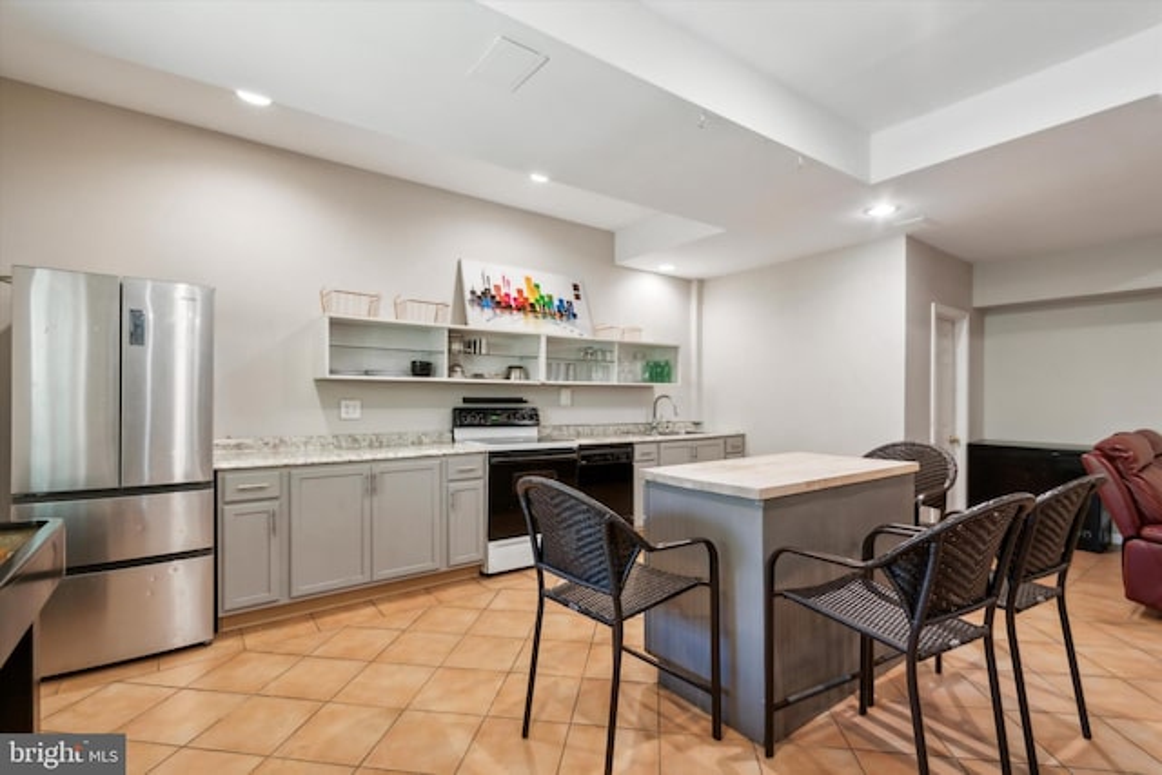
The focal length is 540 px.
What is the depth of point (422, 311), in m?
3.980
